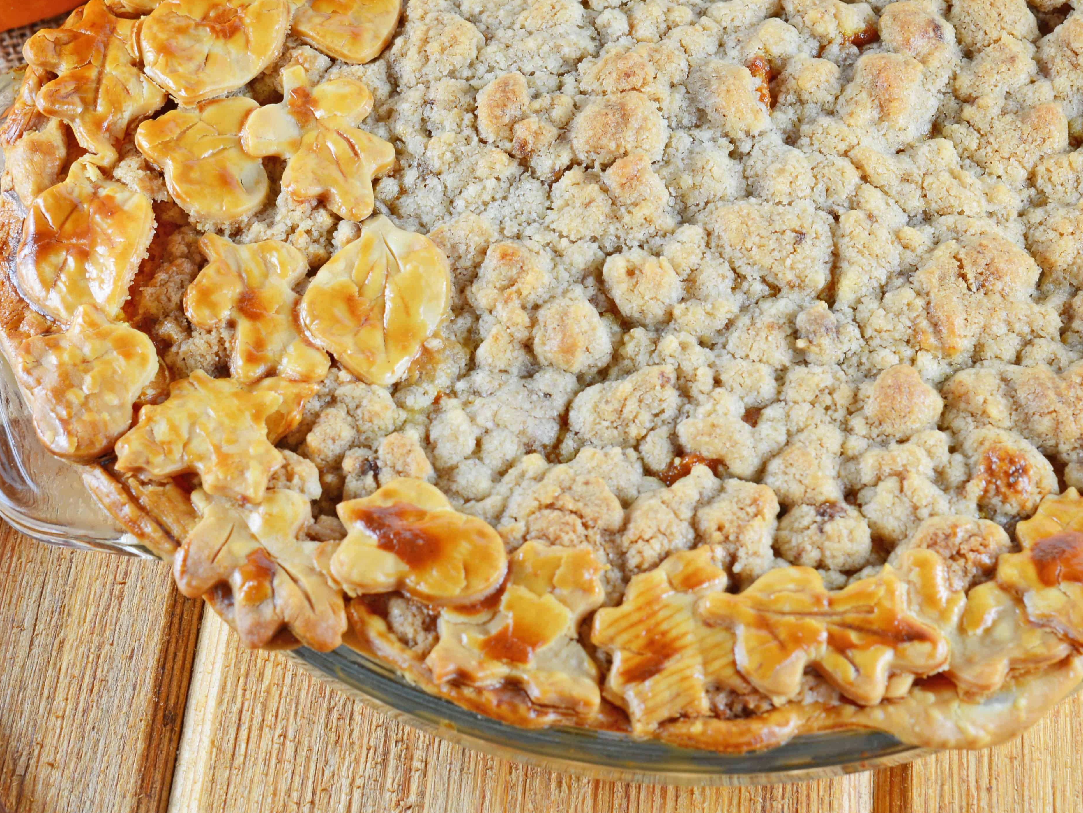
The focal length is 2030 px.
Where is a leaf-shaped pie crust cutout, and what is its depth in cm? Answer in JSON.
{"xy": [826, 632], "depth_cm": 31.2}
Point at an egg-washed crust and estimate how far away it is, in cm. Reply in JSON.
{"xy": [694, 231], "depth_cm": 35.8}
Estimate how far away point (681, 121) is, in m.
0.373
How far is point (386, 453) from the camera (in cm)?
33.8
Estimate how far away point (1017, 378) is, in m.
0.344
